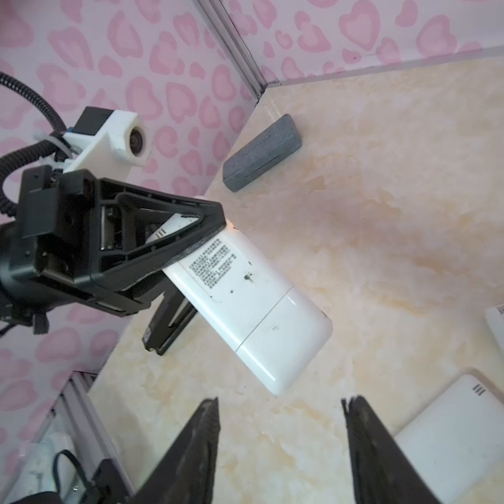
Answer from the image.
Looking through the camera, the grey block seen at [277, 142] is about 49.3 centimeters away.
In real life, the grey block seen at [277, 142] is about 15.9 centimeters long.
